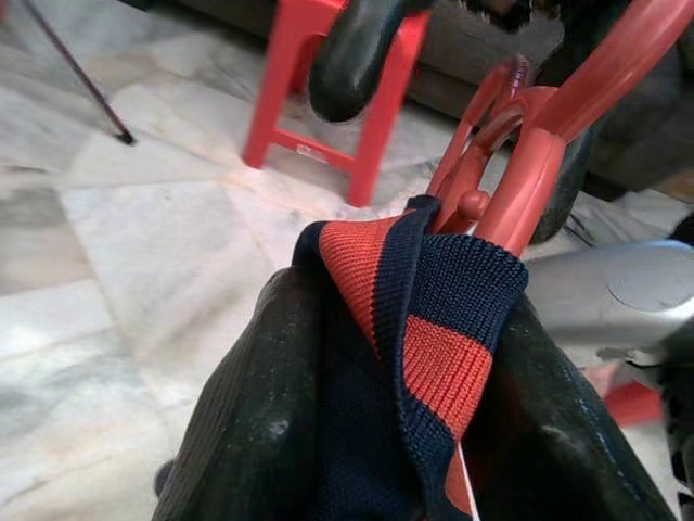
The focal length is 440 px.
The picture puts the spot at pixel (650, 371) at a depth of 28 centimeters.
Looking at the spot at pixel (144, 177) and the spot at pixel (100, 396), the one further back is the spot at pixel (144, 177).
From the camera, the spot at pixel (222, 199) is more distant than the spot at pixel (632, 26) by 94 centimeters.
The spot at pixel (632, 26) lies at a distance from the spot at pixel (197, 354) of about 85 centimeters.
